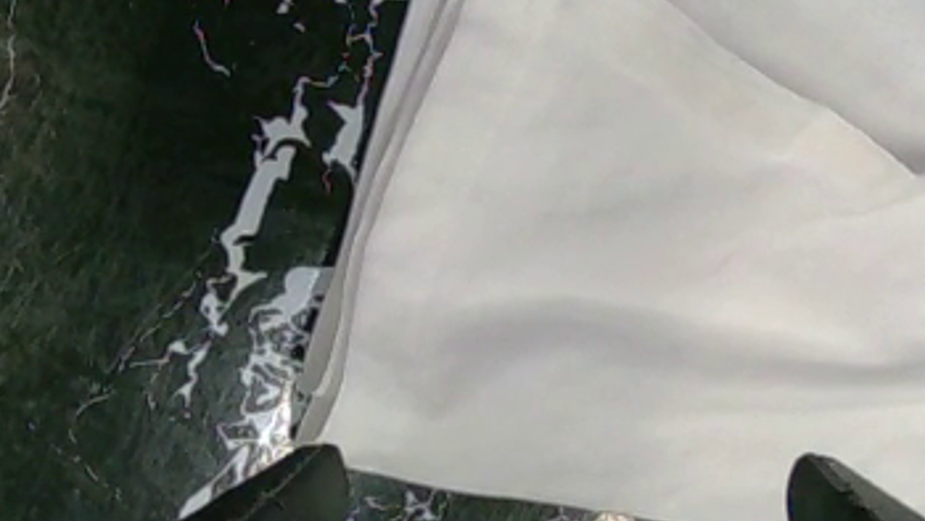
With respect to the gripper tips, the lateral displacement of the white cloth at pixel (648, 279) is two centimetres to the right.
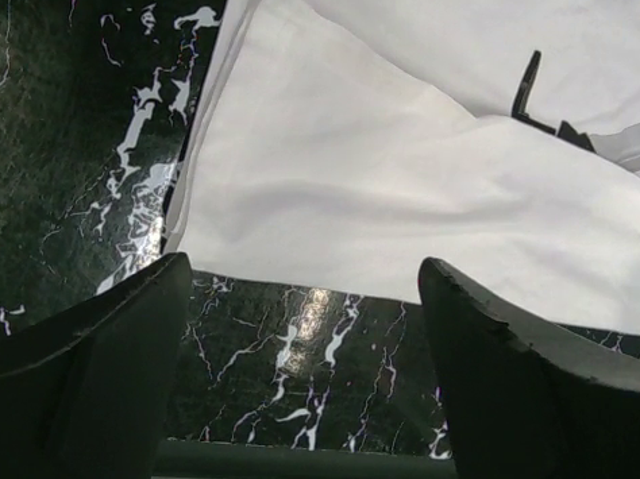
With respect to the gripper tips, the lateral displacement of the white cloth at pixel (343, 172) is two centimetres to the right.
